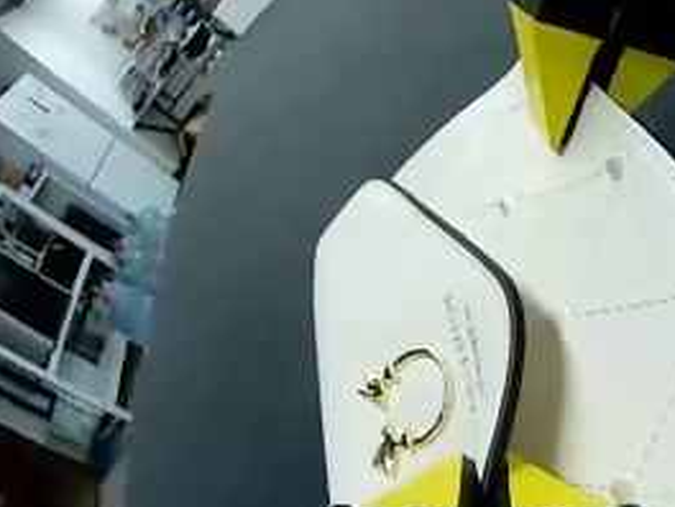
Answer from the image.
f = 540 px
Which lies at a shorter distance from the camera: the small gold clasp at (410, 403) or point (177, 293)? The small gold clasp at (410, 403)
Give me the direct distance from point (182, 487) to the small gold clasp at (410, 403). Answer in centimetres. 27 centimetres
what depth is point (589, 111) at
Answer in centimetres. 14 centimetres
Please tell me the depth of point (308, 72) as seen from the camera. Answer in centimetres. 60 centimetres
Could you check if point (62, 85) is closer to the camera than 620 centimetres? Yes
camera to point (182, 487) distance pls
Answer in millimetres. 341 millimetres
